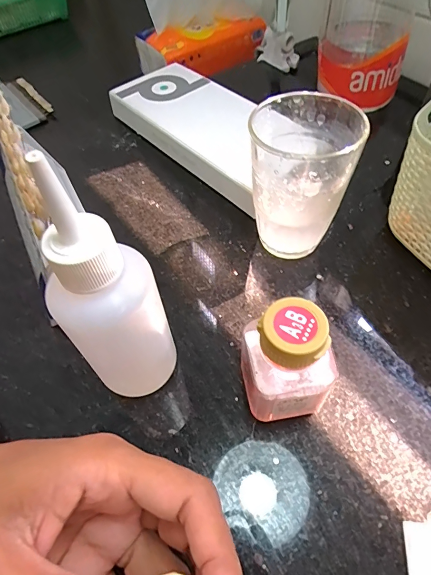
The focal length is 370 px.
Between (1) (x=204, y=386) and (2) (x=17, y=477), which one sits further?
(1) (x=204, y=386)

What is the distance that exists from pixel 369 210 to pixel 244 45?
40.0cm

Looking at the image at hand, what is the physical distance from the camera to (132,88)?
38.8 centimetres

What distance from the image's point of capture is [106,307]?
5.98 inches

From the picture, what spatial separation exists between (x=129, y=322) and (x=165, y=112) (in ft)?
0.942

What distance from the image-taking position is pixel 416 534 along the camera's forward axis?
170 mm

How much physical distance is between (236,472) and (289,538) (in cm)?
3.8

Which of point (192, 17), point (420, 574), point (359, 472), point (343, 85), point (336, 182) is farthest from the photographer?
point (192, 17)

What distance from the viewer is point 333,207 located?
238 mm

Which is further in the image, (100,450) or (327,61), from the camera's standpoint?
(327,61)

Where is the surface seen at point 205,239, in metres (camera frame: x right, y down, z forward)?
(-0.008, -0.038, 0.294)

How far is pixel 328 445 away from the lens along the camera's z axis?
7.91 inches

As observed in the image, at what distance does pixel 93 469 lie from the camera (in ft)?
0.462

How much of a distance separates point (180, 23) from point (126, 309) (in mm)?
522

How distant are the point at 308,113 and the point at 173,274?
0.140 m

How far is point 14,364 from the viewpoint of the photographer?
23.9cm

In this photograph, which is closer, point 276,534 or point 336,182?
point 276,534

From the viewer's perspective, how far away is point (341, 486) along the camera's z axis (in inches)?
7.46

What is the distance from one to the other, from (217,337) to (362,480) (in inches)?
4.41

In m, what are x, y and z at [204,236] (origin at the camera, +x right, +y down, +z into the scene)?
(-0.009, -0.041, 0.295)

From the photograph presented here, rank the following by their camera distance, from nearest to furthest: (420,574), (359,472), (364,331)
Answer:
1. (420,574)
2. (359,472)
3. (364,331)

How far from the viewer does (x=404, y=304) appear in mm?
249

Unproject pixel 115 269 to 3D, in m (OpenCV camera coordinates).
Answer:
(-0.040, -0.007, 0.147)
